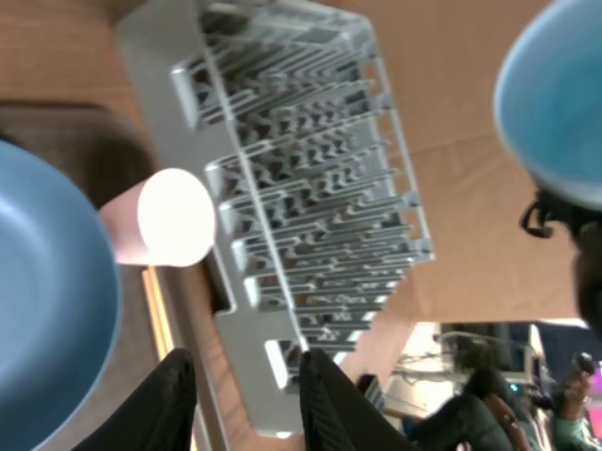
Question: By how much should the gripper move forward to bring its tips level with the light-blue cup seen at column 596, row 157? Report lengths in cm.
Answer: 14.8 cm

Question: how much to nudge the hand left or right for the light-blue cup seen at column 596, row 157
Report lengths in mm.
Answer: right 193 mm

